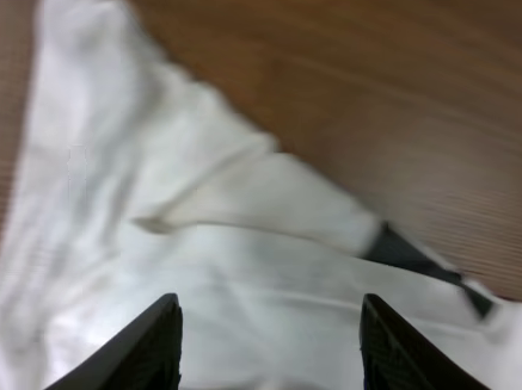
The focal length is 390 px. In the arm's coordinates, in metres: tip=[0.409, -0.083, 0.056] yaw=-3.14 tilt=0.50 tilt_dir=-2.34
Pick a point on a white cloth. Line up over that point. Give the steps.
White cloth: pixel (163, 204)
Spot straight below the gripper: (212, 241)
Offset right in the image ≈ -0.020 m
Offset up in the image ≈ 0.016 m
Image right, in the arm's axes = (cos(yaw), sin(yaw)) = (cos(-3.14), sin(-3.14)) = (-1.000, -0.002)
Image up, in the arm's axes = (-sin(yaw), cos(yaw)) = (0.002, -1.000)
Move = offset right × image right + offset up × image up = -0.020 × (-1.000, -0.002) + 0.016 × (0.002, -1.000) = (0.020, -0.016) m
Target = tip + move = (0.409, -0.083) + (0.020, -0.016) = (0.429, -0.099) m
Distance to move = √(0.020² + (-0.016)²) = 0.026 m
Already lined up (within 0.02 m)? 0.026 ≥ 0.02, so no
